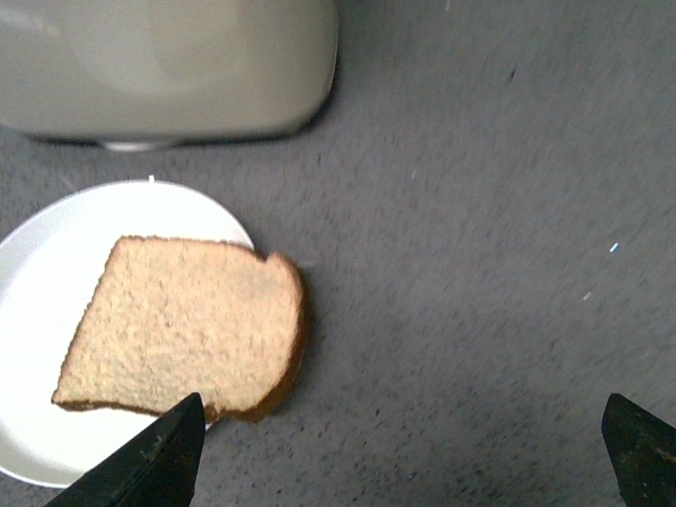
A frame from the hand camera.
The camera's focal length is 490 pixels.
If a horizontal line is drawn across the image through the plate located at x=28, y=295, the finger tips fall below it.
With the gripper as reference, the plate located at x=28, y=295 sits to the left.
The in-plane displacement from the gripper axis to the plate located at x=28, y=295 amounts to 0.22 metres to the left and 0.08 metres down.
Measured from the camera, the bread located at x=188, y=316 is 0.27 metres away.
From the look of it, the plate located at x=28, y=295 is 0.30 metres from the camera.
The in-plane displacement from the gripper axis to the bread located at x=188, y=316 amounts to 0.10 metres to the left and 0.07 metres down.
